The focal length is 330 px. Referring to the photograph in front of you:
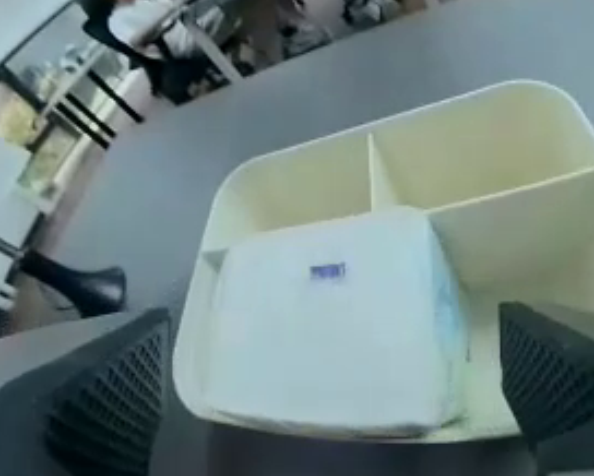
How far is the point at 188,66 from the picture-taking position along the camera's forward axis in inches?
71.68

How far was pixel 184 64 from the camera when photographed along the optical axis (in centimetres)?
180.6

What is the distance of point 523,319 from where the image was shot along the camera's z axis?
0.235 feet

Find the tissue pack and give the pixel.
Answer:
[330, 324]

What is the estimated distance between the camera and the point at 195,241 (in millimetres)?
551

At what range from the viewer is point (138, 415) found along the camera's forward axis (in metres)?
0.08

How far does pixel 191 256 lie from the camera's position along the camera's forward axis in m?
0.54

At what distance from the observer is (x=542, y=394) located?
6.6cm

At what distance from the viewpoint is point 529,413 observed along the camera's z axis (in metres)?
0.07
